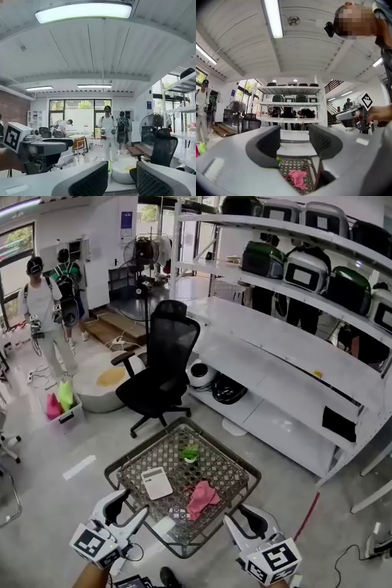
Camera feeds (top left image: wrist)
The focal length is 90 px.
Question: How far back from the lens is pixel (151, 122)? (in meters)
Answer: 4.15

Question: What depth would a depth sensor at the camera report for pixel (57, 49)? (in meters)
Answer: 2.14

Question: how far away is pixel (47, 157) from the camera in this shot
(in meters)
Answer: 0.23

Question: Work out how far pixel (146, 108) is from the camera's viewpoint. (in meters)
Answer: 4.53

